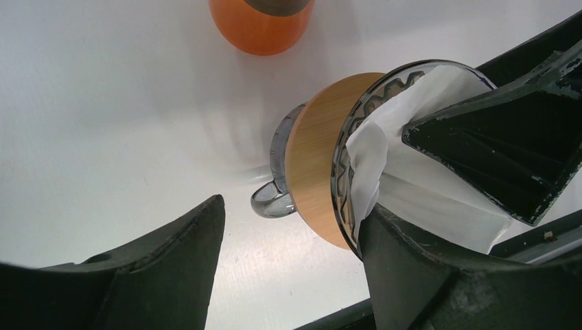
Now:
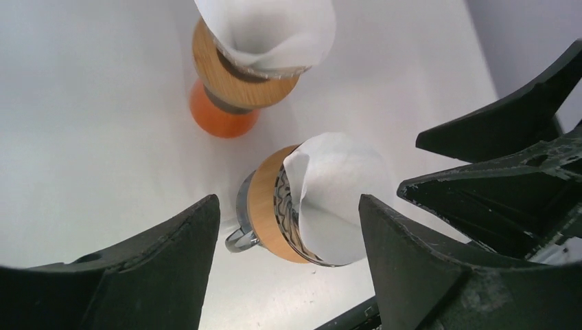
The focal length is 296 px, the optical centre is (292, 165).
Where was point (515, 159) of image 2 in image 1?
moved
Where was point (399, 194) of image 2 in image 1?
moved
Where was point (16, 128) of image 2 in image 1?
out of view
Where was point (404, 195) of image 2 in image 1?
moved
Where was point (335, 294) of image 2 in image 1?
hidden
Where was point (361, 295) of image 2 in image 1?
hidden
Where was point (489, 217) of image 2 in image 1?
moved
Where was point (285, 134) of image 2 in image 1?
[344, 54]
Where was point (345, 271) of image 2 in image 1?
hidden
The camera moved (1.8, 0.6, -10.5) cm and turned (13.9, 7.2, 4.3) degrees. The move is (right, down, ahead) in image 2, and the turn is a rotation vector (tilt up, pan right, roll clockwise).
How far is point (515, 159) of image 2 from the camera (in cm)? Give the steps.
In image 1: it moved, so can't triangulate
Depth by eye ≈ 15.8 cm
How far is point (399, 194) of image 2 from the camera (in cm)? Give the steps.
In image 1: it moved, so can't triangulate
Depth by eye ≈ 20.2 cm
